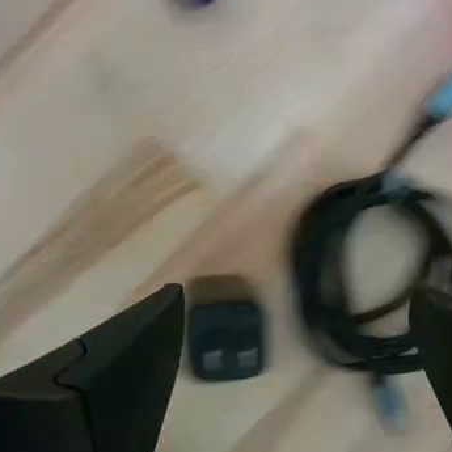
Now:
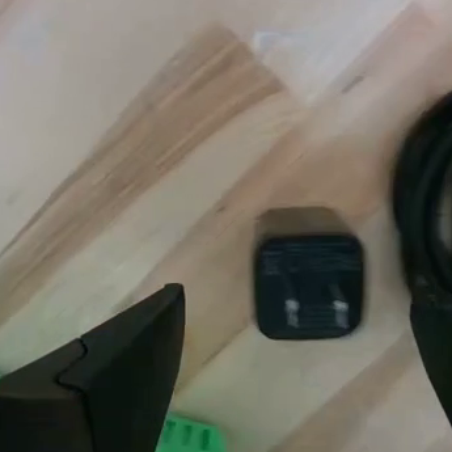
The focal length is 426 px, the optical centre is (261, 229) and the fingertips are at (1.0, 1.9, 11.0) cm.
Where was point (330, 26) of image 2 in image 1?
[237, 141]
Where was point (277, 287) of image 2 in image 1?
[206, 340]
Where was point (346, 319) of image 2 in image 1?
[257, 362]
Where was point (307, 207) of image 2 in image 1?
[224, 276]
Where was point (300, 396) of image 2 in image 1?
[228, 429]
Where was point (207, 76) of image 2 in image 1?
[143, 176]
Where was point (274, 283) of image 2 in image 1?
[204, 337]
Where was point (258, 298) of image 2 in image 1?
[192, 348]
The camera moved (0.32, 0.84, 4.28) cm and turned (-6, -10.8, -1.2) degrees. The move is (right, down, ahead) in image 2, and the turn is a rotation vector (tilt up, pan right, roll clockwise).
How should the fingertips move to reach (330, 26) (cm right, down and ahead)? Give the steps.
In image 1: (237, 141)
Lens distortion: small
With the camera's turn undone = (237, 141) rotated by (6, 10.8, 1.2) degrees = (321, 93)
Shift in y = 93 − 26 = 67 px
Pixels from centre = 93 − 229 = -136 px
Depth = (focal length × move down − pixels from centre × move ahead) / shift = (426 × 0.84 − (-136) × 4.28) / 67 = (357.84 − (-582.08)) / 67 = 939.92 / 67 = 14.0 cm
Right of the camera = (x − centre x) × depth / focal length = (330 − 261) × 14.0 / 426 = 2.3 cm
Down from the camera = (y − centre y) × depth / focal length = (26 − 229) × 14.0 / 426 = -6.7 cm
From the fingertips = (right, down, depth) − fingertips = (2.3, -6.7, 14.0) − (1.0, 1.9, 11.0) = (1.3, -8.6, 3.0) cm
Is that point where the fingertips would close? no
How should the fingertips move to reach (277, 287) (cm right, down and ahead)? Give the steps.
In image 1: (206, 340)
Lens distortion: small
With the camera's turn undone = (206, 340) rotated by (6, 10.8, 1.2) degrees = (285, 292)
Shift in x = 285 − 277 = 8 px, too small to triangulate
Depth by eye ≈ 11.8 cm
Right of the camera = (x − centre x) × depth / focal length = (277 − 261) × 11.8 / 426 = 0.4 cm
Down from the camera = (y − centre y) × depth / focal length = (287 − 229) × 11.8 / 426 = 1.6 cm
From the fingertips = (right, down, depth) − fingertips = (0.4, 1.6, 11.8) − (1.0, 1.9, 11.0) = (-0.6, -0.3, 0.8) cm
Is that point where the fingertips would close? maybe
